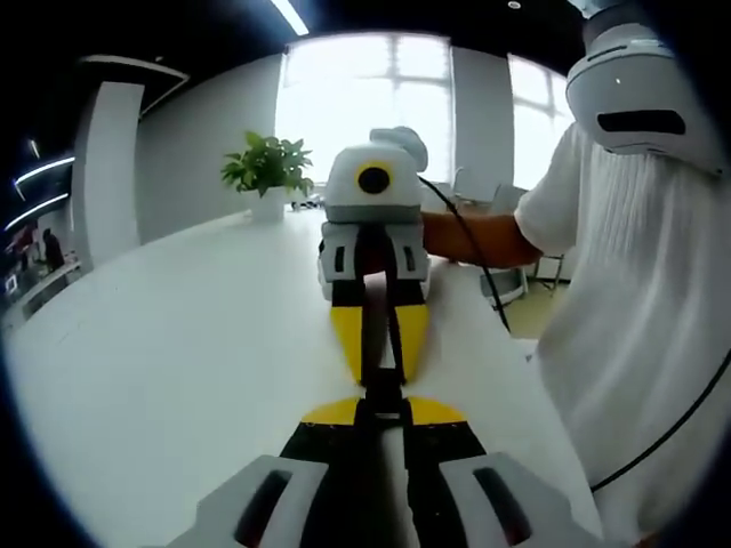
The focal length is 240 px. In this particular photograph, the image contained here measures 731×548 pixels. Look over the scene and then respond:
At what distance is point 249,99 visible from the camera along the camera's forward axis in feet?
5.816

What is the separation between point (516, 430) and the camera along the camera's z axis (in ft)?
0.333

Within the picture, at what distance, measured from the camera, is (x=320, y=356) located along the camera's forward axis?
162mm

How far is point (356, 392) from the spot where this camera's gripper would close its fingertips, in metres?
0.019

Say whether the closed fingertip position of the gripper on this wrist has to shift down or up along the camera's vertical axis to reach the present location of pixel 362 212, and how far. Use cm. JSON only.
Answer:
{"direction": "up", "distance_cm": 10.6}

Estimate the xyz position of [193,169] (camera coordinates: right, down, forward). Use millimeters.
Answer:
(-2190, -1389, 2045)

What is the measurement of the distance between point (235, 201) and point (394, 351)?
9.064 ft

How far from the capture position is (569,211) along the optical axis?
21.6cm

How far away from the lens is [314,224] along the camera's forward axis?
70.0 cm

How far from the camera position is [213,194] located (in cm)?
218.7

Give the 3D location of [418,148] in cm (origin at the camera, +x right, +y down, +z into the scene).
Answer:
(3.6, -11.3, 17.6)

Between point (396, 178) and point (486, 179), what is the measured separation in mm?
2306

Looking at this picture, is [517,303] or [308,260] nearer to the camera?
[308,260]

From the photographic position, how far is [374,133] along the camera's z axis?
0.611 feet

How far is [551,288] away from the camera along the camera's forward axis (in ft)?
6.727

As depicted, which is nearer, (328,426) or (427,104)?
(328,426)

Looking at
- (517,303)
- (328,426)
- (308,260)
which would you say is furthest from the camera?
(517,303)

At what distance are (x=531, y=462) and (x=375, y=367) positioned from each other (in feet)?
0.388

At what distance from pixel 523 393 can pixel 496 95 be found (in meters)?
2.723

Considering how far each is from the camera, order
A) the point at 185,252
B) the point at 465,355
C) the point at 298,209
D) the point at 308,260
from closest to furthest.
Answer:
the point at 465,355, the point at 308,260, the point at 185,252, the point at 298,209

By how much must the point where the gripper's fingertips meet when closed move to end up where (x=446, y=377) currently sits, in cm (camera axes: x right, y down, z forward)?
(4.9, 1.1, 2.3)

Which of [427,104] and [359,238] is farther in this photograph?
[427,104]

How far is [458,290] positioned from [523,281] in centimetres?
98.4

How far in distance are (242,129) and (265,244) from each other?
2.464 meters

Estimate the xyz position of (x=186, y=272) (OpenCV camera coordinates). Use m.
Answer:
(-0.305, -0.020, 0.303)

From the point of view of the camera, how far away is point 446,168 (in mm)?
2107

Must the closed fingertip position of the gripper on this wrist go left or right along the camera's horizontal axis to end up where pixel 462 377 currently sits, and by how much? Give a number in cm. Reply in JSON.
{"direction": "right", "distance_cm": 6.1}
